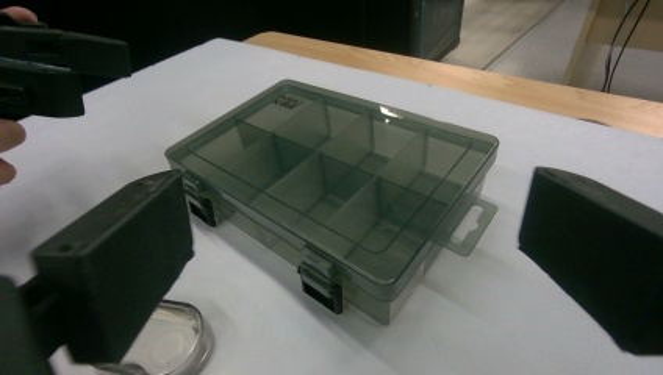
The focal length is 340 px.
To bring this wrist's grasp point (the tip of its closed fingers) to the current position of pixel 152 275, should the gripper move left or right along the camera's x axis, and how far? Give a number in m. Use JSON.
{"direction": "left", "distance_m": 0.048}

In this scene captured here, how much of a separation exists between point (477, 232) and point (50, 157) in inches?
16.75

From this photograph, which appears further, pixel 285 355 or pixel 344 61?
pixel 344 61

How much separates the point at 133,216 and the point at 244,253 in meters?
0.17

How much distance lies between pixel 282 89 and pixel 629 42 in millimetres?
1334

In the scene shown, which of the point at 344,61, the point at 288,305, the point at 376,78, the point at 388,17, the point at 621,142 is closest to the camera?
the point at 288,305

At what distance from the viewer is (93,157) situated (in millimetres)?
353

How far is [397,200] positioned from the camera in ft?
0.64

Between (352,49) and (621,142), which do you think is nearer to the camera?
(621,142)

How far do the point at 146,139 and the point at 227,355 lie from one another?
27.5 centimetres

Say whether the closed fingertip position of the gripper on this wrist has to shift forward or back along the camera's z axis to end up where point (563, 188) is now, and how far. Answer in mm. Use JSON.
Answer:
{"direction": "back", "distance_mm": 34}

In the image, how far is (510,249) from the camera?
210mm

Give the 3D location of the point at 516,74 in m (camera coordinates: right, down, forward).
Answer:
(0.990, -0.608, 1.789)

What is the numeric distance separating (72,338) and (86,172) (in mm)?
338

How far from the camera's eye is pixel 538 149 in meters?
0.28

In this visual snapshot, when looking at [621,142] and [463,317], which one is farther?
[621,142]

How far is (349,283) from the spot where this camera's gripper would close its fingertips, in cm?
7.2

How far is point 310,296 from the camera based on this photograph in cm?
19.9

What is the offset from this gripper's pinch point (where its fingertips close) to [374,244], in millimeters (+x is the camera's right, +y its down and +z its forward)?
(13, 20, 59)

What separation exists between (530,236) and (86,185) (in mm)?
362

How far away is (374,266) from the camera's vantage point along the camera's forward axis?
0.16 meters

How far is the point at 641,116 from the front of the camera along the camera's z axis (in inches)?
12.74

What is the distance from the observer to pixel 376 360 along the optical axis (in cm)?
17.1

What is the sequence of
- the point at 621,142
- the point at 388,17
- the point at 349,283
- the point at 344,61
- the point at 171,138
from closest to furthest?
1. the point at 349,283
2. the point at 621,142
3. the point at 171,138
4. the point at 344,61
5. the point at 388,17

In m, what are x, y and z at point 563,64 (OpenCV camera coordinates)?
(1.250, -0.663, 1.802)

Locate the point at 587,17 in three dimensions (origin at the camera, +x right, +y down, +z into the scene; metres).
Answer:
(0.892, -0.593, 1.169)

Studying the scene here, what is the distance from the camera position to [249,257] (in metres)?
0.23
